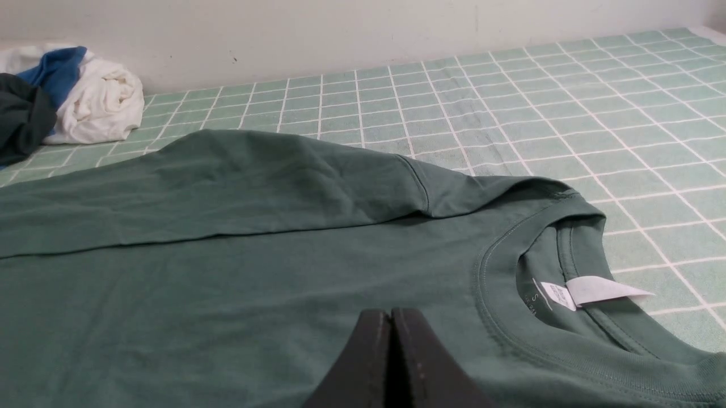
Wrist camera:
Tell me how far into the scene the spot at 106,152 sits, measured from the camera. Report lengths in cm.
about 59.1 centimetres
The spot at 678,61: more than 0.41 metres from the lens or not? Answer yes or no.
yes
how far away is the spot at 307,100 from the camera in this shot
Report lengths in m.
about 0.671 metres
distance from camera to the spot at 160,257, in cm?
about 40.7 centimetres
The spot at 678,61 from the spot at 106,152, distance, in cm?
about 69.9 centimetres
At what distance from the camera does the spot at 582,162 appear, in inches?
about 18.2 inches
